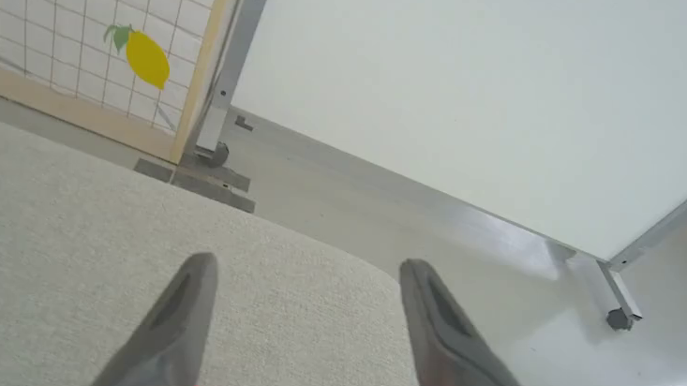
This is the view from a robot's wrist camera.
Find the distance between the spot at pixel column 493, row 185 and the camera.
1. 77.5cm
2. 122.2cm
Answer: 2
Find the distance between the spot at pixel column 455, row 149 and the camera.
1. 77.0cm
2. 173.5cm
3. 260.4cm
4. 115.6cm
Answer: 4
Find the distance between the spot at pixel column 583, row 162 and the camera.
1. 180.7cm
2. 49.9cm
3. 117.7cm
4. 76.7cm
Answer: 3
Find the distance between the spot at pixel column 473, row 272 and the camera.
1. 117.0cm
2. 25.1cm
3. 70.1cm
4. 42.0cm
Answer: 1
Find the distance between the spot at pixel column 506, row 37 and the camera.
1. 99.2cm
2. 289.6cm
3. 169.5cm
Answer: 1
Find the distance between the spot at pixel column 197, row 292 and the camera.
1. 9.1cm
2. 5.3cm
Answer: 1
